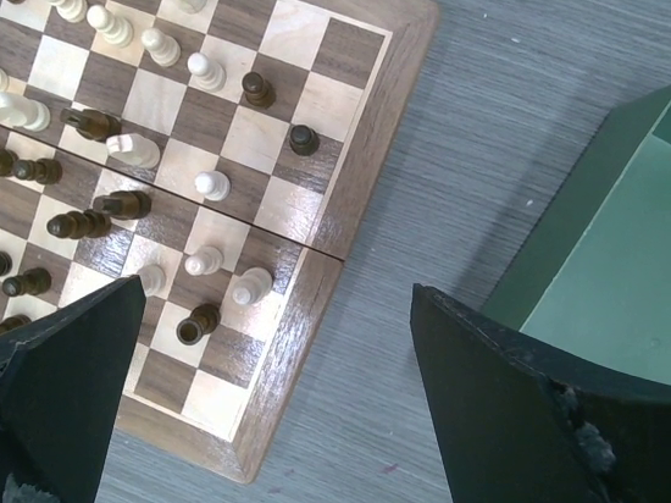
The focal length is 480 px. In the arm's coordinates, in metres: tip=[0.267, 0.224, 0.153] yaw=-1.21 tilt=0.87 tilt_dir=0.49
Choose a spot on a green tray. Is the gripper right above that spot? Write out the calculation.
Green tray: at (610, 252)
Spot straight below the gripper: (308, 269)
Offset right in the image ~ 0.166 m
Offset up in the image ~ 0.010 m
Image right, in the arm's axes = (cos(yaw), sin(yaw)) = (cos(-1.21), sin(-1.21)) = (0.353, -0.936)
Image up, in the arm's axes = (-sin(yaw), cos(yaw)) = (0.936, 0.353)
Move = offset right * image right + offset up * image up = 0.166 * (0.353, -0.936) + 0.010 * (0.936, 0.353) = (0.068, -0.152) m
Target = tip + move = (0.267, 0.224) + (0.068, -0.152) = (0.335, 0.072) m
Length of the move = sqrt(0.068**2 + (-0.152)**2) = 0.167 m
Lined up (within 0.02 m)? 0.167 >= 0.02, so no
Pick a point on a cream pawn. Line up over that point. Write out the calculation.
Cream pawn: at (211, 184)
Spot straight below the gripper: (308, 269)
Offset right in the image ~ -0.045 m
Offset up in the image ~ 0.044 m
Image right, in the arm's axes = (cos(yaw), sin(yaw)) = (cos(-1.21), sin(-1.21)) = (0.353, -0.936)
Image up, in the arm's axes = (-sin(yaw), cos(yaw)) = (0.936, 0.353)
Move = offset right * image right + offset up * image up = -0.045 * (0.353, -0.936) + 0.044 * (0.936, 0.353) = (0.025, 0.058) m
Target = tip + move = (0.267, 0.224) + (0.025, 0.058) = (0.292, 0.282) m
Length of the move = sqrt(0.025**2 + 0.058**2) = 0.063 m
Lined up before the move (within 0.02 m)? 0.063 >= 0.02, so no
